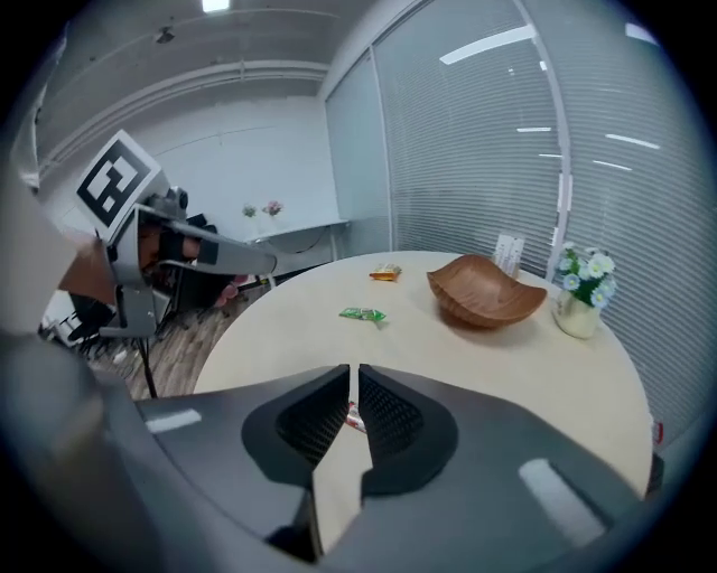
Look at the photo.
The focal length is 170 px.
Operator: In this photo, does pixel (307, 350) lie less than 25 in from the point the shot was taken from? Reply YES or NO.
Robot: YES
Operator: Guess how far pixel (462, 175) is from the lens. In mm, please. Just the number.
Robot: 697
